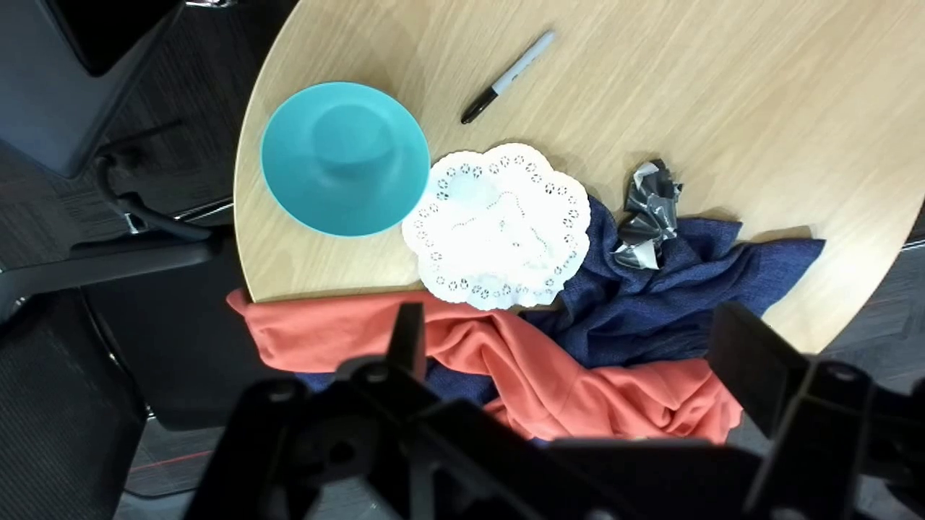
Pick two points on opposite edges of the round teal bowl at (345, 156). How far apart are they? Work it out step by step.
True size ≈ 16.8 cm
Opposite edges: (269, 121), (420, 197)
Size in pixels = √((420 - 269)² + (197 - 121)²) = 169 px
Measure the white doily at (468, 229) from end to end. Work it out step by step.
True size ≈ 23.1 cm
Opposite edges: (403, 235), (589, 218)
Size in pixels = √((589 - 403)² + (235 - 218)²) = 187 px
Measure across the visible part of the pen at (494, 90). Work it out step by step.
True size ≈ 13.4 cm
Opposite edges: (461, 122), (554, 33)
Size in pixels = √((554 - 461)² + (122 - 33)²) = 129 px
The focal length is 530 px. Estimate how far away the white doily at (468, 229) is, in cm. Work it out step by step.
Depth = focal length × true size / size in pixels = 530 × 23.1 / 187 = 65.5 cm
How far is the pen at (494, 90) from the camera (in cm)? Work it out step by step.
Depth = focal length × true size / size in pixels = 530 × 13.4 / 129 = 55.1 cm
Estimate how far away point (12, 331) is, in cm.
85.1
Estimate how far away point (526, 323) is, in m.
0.702
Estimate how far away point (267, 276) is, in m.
0.681
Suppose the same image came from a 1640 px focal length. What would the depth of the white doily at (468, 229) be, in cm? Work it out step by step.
Depth = focal length × true size / size in pixels = 1640 × 23.1 / 187 = 202.6 cm
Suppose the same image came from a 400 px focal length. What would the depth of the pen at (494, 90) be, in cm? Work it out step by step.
Depth = focal length × true size / size in pixels = 400 × 13.4 / 129 = 41.6 cm
